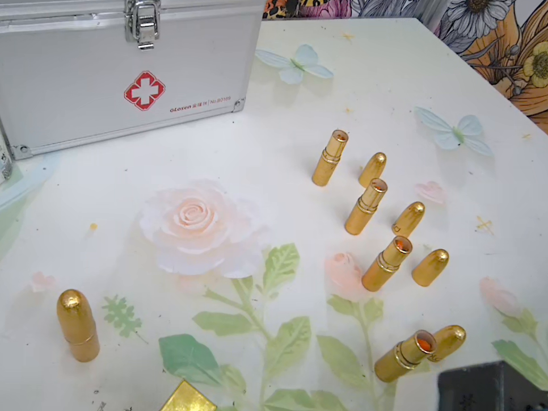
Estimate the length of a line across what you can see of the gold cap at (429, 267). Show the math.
Actual size ≈ 3.9 cm
Opposite edges: (416, 282), (446, 251)
Size in the image = sqrt((446 - 416)^2 + (282 - 251)^2) = 43 px
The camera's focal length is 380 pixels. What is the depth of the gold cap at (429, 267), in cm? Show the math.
Depth = focal length * actual size / size in the image = 380 * 3.9 / 43 = 34.5 cm
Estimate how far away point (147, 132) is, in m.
0.415
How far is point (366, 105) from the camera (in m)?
0.535
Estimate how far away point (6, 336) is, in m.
0.271
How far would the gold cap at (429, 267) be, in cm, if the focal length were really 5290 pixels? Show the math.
Depth = focal length * actual size / size in the image = 5290 * 3.9 / 43 = 479.8 cm
